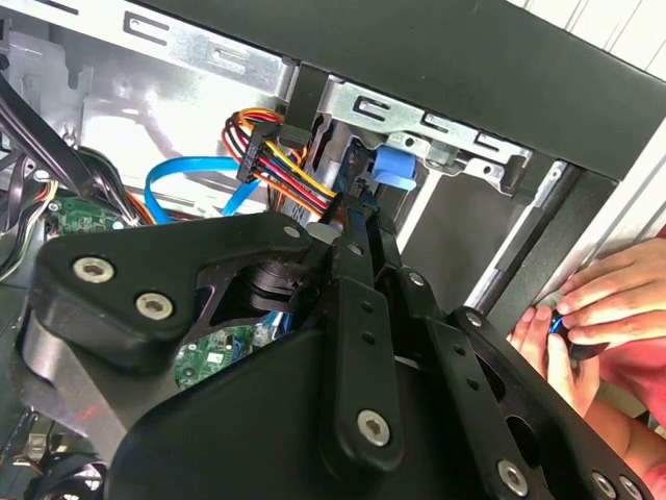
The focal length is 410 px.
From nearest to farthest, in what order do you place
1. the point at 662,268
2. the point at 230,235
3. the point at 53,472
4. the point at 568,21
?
the point at 230,235 → the point at 568,21 → the point at 53,472 → the point at 662,268

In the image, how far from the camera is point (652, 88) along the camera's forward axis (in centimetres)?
14.1

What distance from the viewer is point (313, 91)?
0.128 m

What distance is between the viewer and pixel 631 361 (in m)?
0.604

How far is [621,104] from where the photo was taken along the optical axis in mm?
142

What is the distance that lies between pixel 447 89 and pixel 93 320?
11.8 cm

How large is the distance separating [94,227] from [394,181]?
0.795ft

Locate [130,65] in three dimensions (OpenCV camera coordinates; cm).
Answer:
(-12.9, -11.7, 26.2)

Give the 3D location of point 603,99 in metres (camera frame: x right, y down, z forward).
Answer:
(0.094, -0.051, 0.140)

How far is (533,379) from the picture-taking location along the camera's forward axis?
0.335 ft

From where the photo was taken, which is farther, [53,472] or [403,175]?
[53,472]

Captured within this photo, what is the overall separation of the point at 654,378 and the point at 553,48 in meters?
0.661

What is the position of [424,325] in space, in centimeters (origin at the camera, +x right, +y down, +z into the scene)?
(2.3, 1.9, 10.0)

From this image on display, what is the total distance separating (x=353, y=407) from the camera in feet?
0.212

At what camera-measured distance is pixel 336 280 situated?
0.101m

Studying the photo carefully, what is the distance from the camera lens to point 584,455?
81mm

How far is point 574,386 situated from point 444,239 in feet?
0.940

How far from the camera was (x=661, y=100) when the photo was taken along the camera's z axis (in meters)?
0.144

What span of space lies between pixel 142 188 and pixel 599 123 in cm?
28.0

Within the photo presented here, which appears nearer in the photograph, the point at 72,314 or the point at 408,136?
the point at 72,314

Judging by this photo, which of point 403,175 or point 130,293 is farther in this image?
point 403,175

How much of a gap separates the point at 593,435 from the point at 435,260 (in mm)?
174

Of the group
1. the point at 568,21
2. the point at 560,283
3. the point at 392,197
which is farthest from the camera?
the point at 560,283
